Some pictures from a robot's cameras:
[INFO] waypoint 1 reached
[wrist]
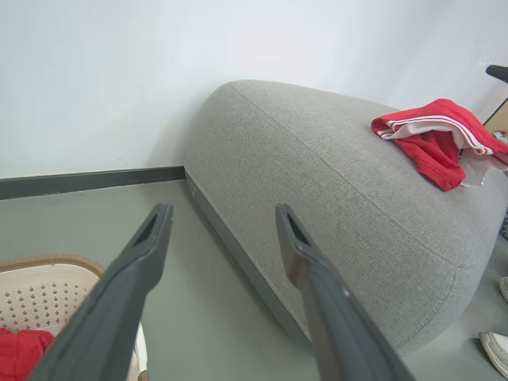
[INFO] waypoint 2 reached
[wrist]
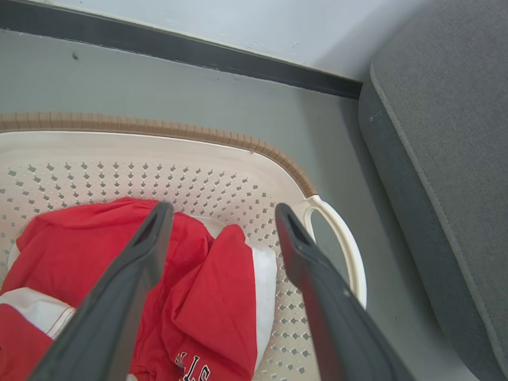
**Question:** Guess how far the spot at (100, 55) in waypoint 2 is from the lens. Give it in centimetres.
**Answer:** Maybe 36.2 cm.

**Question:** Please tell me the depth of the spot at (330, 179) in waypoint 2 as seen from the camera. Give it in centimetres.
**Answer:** Somewhere near 47.7 cm.

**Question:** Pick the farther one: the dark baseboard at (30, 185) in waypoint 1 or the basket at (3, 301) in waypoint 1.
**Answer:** I'd go with the dark baseboard.

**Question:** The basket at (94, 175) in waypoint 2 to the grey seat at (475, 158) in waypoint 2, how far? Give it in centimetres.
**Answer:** Around 43.0 cm.

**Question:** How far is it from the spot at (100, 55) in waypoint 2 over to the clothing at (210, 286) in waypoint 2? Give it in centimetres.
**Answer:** Around 37.2 cm, point to point.

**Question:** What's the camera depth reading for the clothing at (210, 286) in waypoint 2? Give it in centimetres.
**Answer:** The camera is 23.7 cm from the clothing at (210, 286) in waypoint 2.

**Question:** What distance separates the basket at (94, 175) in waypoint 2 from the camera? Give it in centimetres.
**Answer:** 21.0 cm, roughly.

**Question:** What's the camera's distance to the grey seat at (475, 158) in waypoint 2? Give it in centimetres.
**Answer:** It's roughly 33.9 cm from the lens.

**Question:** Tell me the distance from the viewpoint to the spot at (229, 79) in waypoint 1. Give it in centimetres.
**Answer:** The camera is 59.0 cm from the spot at (229, 79) in waypoint 1.

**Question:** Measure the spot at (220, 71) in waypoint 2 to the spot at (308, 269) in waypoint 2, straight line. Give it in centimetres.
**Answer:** approx 45.8 cm

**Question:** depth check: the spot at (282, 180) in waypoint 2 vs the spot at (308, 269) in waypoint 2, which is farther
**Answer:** I'd go with the spot at (282, 180) in waypoint 2.

